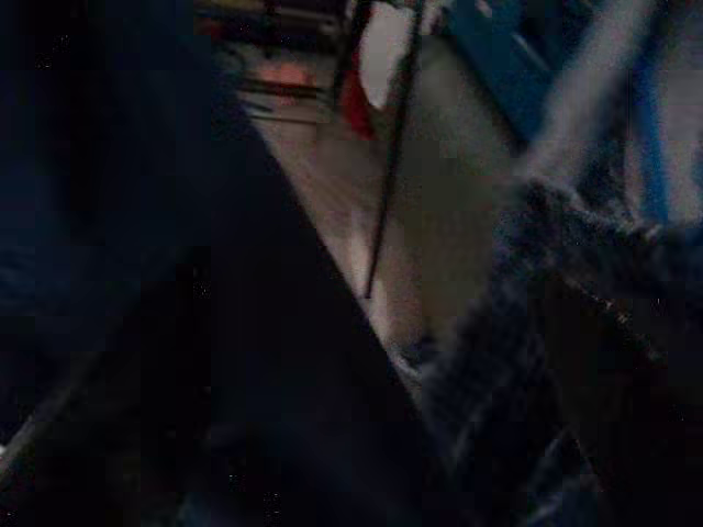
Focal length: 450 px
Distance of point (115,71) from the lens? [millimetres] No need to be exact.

I'd estimate 84 mm.

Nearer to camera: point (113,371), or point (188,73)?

The closer one is point (113,371).

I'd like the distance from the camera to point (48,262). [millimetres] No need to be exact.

About 93 mm.

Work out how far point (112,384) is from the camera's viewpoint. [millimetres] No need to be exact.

60 mm from the camera.

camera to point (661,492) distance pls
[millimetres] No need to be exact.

It's about 62 mm away.

